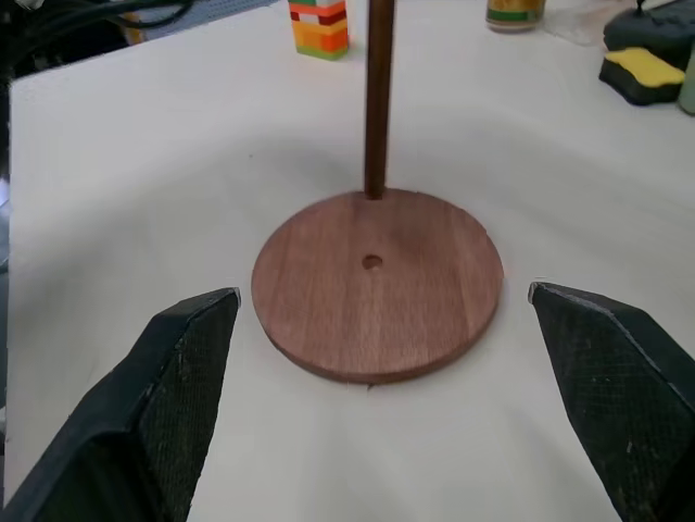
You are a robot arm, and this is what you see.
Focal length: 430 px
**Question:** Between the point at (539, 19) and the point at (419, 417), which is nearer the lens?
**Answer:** The point at (419, 417).

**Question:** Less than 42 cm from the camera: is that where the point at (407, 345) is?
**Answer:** Yes.

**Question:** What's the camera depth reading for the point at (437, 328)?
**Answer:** Around 20.4 cm.

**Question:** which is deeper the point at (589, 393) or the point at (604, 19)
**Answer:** The point at (604, 19) is more distant.

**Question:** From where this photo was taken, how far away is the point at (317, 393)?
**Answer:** Its depth is about 20.1 cm.

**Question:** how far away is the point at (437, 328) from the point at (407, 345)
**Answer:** approx 1.7 cm

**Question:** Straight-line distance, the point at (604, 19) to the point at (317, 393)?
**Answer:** Around 54.2 cm, point to point.

